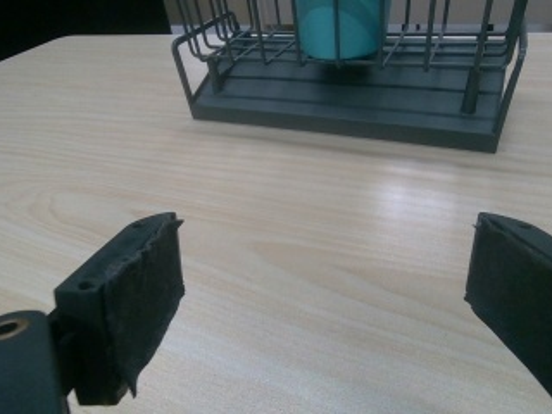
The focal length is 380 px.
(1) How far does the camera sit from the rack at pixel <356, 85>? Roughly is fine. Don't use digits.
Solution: twenty-seven centimetres
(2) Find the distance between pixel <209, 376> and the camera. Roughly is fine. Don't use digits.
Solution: fifteen centimetres
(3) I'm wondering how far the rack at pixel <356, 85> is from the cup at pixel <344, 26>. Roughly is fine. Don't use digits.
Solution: five centimetres
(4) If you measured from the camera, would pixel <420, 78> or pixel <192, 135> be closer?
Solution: pixel <420, 78>
